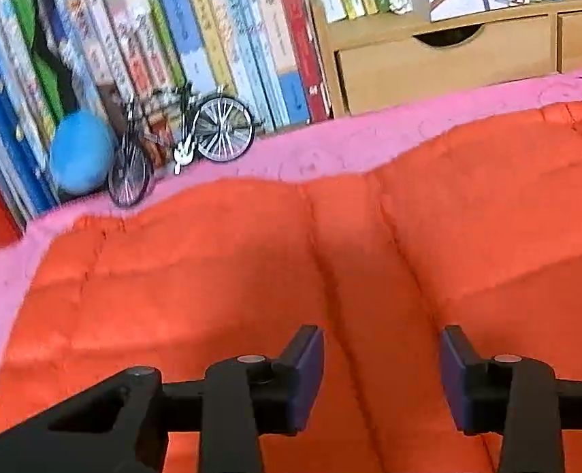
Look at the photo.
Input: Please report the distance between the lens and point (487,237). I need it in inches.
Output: 8.8 inches
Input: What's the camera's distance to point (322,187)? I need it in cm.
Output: 31.0 centimeters
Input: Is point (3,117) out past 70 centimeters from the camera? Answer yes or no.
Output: No
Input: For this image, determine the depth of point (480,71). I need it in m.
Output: 0.463 meters
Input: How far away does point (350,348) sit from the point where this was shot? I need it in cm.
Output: 21.7 centimeters
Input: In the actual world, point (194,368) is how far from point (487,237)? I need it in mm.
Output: 144 millimeters
